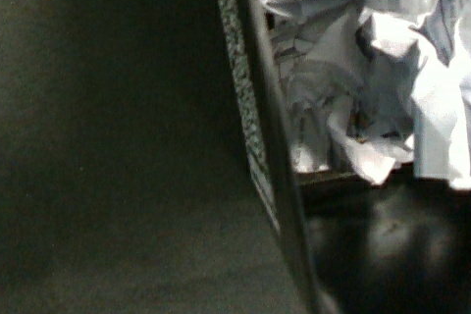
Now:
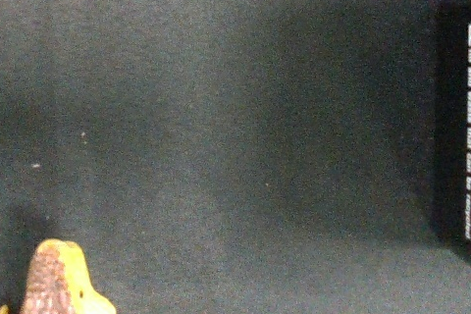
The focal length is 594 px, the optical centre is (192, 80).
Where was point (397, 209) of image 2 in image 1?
[211, 166]
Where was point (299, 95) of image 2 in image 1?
[95, 74]
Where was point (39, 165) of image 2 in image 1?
out of view
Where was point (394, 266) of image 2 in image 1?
[219, 221]
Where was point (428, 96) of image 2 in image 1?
[218, 51]
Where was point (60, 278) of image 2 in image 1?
out of view
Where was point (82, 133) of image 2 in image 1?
out of view
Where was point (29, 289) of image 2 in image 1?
out of view
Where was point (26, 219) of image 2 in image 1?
out of view
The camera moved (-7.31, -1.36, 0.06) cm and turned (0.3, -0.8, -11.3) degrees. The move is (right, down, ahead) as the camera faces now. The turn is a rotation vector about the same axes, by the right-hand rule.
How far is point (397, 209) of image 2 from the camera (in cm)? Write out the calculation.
Same point in image 1: (211, 166)
Lens distortion: small
With the camera's turn undone = (211, 166) rotated by (-0.3, 0.8, 11.3) degrees = (202, 172)
Disparity in x = 202 - 397 = -195 px
Pixels from centre = 202 - 192 = 10 px
Depth = (focal length * move right - pixels from centre * move ahead) / disparity = (594 * (-7.31) - 10 * 0.06) / (-195) = (-4342.14 - 0.6) / (-195) = -4342.74 / (-195) = 22.3 cm
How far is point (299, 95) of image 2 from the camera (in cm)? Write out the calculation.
Same point in image 1: (95, 74)
Lens distortion: small
With the camera's turn undone = (95, 74) rotated by (-0.3, 0.8, 11.3) degrees = (106, 59)
Disparity in x = 106 - 299 = -193 px
Pixels from centre = 106 - 192 = -86 px
Depth = (focal length * move right - pixels from centre * move ahead) / disparity = (594 * (-7.31) - (-86) * 0.06) / (-193) = (-4342.14 - (-5.16)) / (-193) = -4336.98 / (-193) = 22.5 cm
